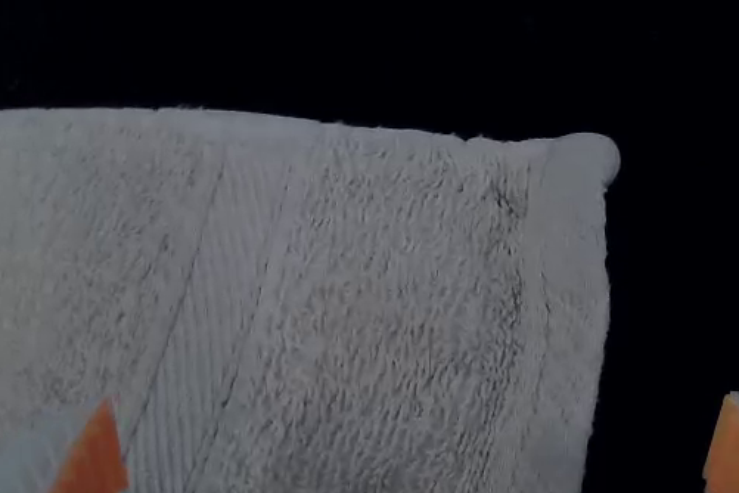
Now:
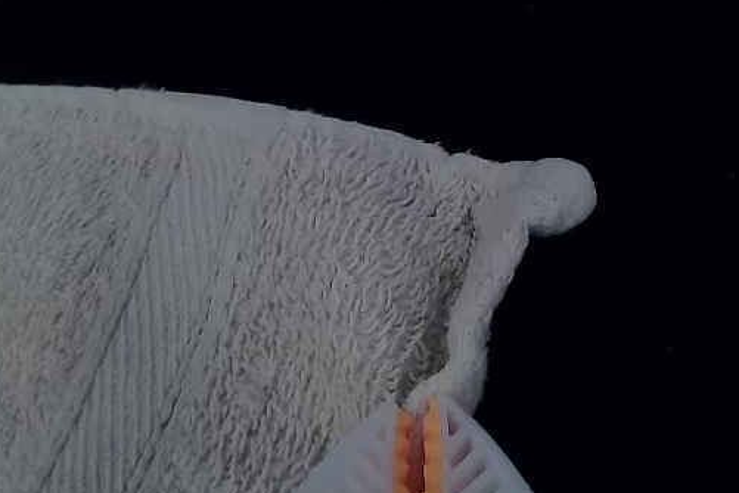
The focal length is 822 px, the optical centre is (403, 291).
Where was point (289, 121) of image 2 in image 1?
[324, 133]
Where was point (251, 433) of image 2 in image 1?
[307, 401]
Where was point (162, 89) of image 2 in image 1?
[201, 107]
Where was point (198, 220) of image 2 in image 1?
[243, 222]
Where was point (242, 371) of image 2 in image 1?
[295, 349]
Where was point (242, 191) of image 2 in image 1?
[281, 194]
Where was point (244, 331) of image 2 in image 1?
[295, 314]
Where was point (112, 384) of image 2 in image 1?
[177, 371]
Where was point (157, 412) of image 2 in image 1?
[217, 392]
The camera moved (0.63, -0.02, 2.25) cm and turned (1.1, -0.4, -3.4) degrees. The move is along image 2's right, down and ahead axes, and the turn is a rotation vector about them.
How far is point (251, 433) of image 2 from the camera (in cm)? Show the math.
Match in image 1: (307, 401)
Lens distortion: small
Corrected for the turn = (307, 401) rotated by (-1.1, 0.4, 3.4) degrees = (306, 411)
Disparity in x = 306 − 251 = 55 px
Pixels from centre = 306 − 403 = -97 px
Depth = (focal length × move right − pixels from centre × move ahead) ÷ disparity = (822 × 0.63 − (-97) × 2.25) ÷ 55 = (517.86 − (-218.25)) ÷ 55 = 736.11 ÷ 55 = 13.4 cm
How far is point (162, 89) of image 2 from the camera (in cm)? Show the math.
Match in image 1: (201, 107)
Lens distortion: too large to triangulate
Depth by eye ≈ 15.7 cm
